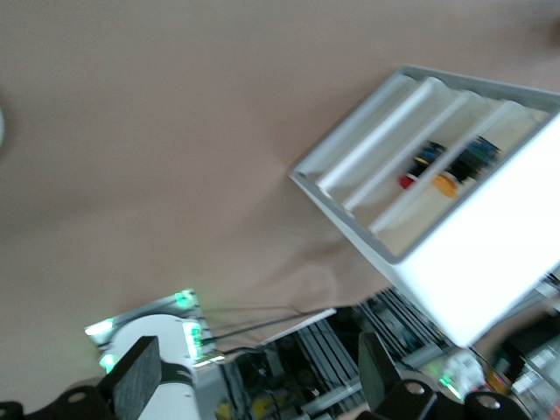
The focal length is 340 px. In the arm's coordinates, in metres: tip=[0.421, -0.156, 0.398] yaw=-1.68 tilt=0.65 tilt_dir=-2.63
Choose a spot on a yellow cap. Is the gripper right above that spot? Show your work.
Yellow cap: pixel (442, 183)
Going straight down, the gripper lands at: (155, 111)
Offset right in the picture ≈ 0.310 m
Offset up in the picture ≈ -0.074 m
Picture right, in the arm's axes = (cos(yaw), sin(yaw)) = (cos(-1.68), sin(-1.68)) = (-0.109, -0.994)
Picture up, in the arm's axes = (-sin(yaw), cos(yaw)) = (0.994, -0.109)
Move = offset right · picture right + offset up · picture up = 0.310 · (-0.109, -0.994) + (-0.074) · (0.994, -0.109) = (-0.107, -0.300) m
Target = tip + move = (0.421, -0.156) + (-0.107, -0.300) = (0.314, -0.456) m
Length of the move = √((-0.107)² + (-0.300)²) = 0.319 m
Lined up (within 0.02 m)? 0.319 ≥ 0.02, so no
